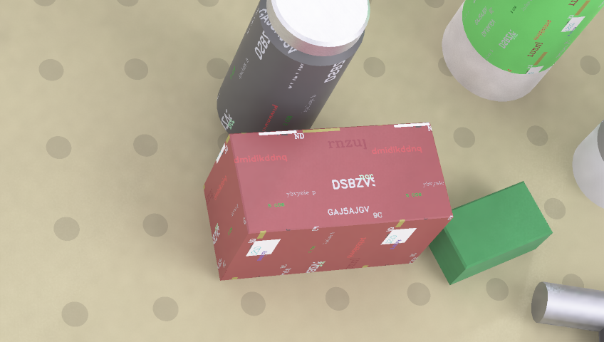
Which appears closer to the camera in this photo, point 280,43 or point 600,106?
point 280,43

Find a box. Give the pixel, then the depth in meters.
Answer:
[325, 199], 0.871 meters

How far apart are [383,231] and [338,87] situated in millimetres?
147

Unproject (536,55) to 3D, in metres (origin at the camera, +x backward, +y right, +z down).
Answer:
(-0.972, 0.155, -0.077)

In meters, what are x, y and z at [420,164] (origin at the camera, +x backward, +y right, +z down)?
(-0.899, 0.072, -0.004)

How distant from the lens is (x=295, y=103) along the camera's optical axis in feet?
2.941

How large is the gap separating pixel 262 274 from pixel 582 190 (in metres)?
0.244

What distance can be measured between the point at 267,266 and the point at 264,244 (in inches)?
1.59

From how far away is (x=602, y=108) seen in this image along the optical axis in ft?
3.449

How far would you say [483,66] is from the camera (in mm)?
999

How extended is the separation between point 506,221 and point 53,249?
11.42 inches

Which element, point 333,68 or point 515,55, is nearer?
point 333,68

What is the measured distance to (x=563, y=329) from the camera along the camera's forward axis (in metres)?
0.966

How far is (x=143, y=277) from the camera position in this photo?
90.4cm

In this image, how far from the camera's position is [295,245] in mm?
883

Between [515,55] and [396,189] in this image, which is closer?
[396,189]

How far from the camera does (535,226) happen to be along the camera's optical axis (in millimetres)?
957

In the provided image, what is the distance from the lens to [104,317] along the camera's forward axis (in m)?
0.886
